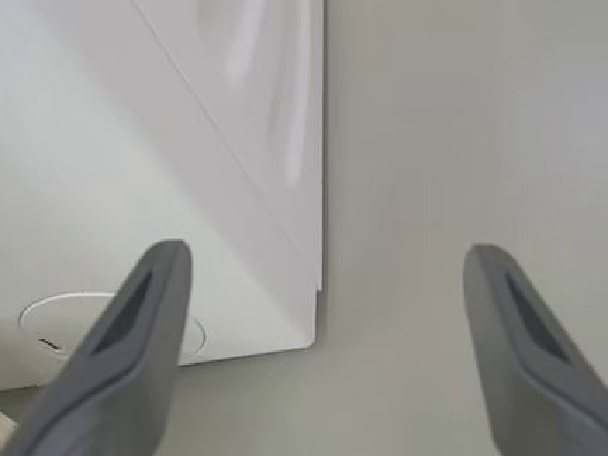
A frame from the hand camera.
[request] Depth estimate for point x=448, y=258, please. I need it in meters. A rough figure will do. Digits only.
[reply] 0.44
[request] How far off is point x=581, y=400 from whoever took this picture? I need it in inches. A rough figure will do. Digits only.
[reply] 3
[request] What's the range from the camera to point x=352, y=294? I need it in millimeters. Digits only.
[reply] 451
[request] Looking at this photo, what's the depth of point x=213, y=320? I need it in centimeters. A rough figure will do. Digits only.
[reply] 39
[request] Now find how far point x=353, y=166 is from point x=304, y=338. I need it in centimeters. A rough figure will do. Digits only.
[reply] 15
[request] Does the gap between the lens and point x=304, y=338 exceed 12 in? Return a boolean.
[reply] true
